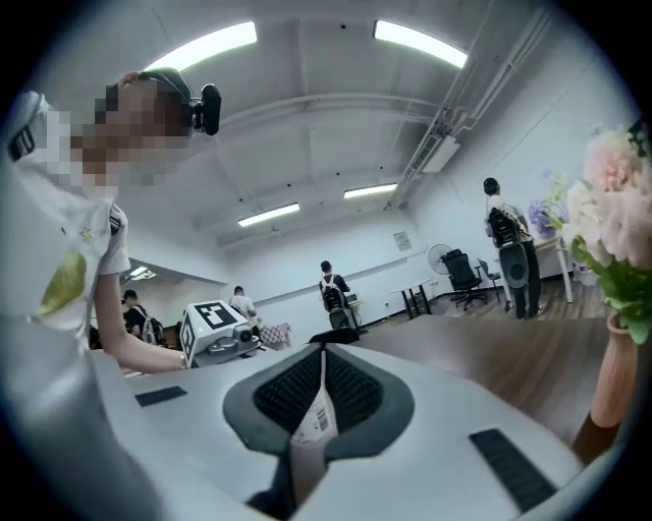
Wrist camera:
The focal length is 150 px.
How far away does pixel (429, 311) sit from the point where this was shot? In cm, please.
267.2 cm
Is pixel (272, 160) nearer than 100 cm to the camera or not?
No
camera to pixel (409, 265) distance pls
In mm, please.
3858 mm
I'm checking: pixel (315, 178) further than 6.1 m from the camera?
No
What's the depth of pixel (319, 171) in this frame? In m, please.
2.731 m
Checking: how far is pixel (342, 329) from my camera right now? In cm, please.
116.0 cm
